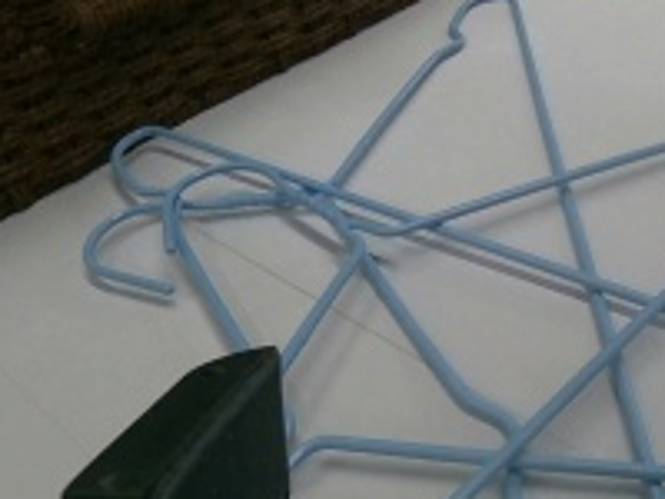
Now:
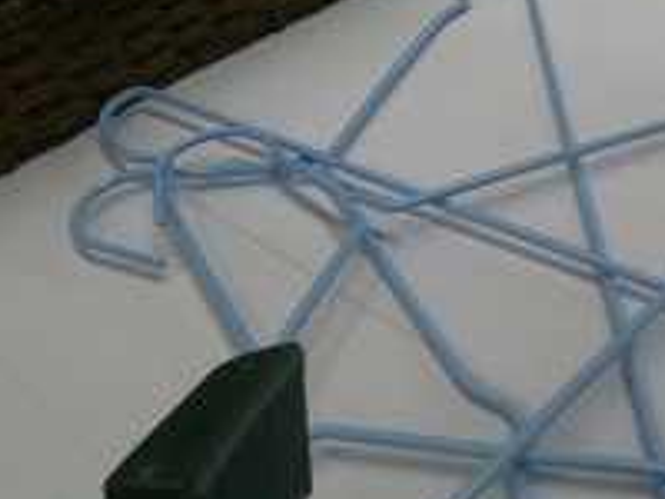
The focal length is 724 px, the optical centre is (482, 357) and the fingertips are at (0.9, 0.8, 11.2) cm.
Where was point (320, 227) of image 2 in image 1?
[322, 254]
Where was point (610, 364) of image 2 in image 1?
[598, 374]
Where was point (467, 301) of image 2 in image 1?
[461, 318]
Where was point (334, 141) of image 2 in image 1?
[335, 173]
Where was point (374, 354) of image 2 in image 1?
[372, 370]
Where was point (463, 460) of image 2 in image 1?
[457, 467]
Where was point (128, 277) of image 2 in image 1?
[138, 304]
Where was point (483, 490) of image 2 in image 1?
[477, 494]
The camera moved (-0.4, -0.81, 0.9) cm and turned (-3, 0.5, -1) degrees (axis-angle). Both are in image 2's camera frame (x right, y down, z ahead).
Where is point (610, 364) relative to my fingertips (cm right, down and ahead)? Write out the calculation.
Same point in image 1: (598, 374)
Lens distortion: small
Corrected for the turn = (598, 374) rotated by (3, -0.5, 1) degrees = (592, 338)
Parallax in y = 338 − 364 = -26 px
Pixels from centre = 338 − 357 = -19 px
Depth = (focal length × move down − pixels from centre × move ahead) / parallax = (724 × (-0.81) − (-19) × 0.9) / (-26) = (-586.44 − (-17.1)) / (-26) = -569.34 / (-26) = 21.9 cm
Right of the camera = (x − centre x) × depth / focal length = (610 − 482) × 21.9 / 724 = 3.9 cm
Down from the camera = (y − centre y) × depth / focal length = (364 − 357) × 21.9 / 724 = 0.2 cm
Offset = (right, down, depth) − fingertips = (3.9, 0.2, 21.9) − (0.9, 0.8, 11.2) = (3.0, -0.6, 10.7) cm
Between the fingers? no
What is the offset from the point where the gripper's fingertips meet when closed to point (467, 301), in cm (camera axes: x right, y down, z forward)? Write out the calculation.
Same point in image 1: (461, 318)
Lens distortion: small
Corrected for the turn = (461, 318) rotated by (3, -0.5, 1) degrees = (456, 279)
Parallax in y = 279 − 301 = -22 px
Pixels from centre = 279 − 357 = -78 px
Depth = (focal length × move down − pixels from centre × move ahead) / parallax = (724 × (-0.81) − (-78) × 0.9) / (-22) = (-586.44 − (-70.2)) / (-22) = -516.24 / (-22) = 23.5 cm
Right of the camera = (x − centre x) × depth / focal length = (467 − 482) × 23.5 / 724 = -0.5 cm
Down from the camera = (y − centre y) × depth / focal length = (301 − 357) × 23.5 / 724 = -1.8 cm
Offset = (right, down, depth) − fingertips = (-0.5, -1.8, 23.5) − (0.9, 0.8, 11.2) = (-1.4, -2.6, 12.3) cm
Between the fingers? no
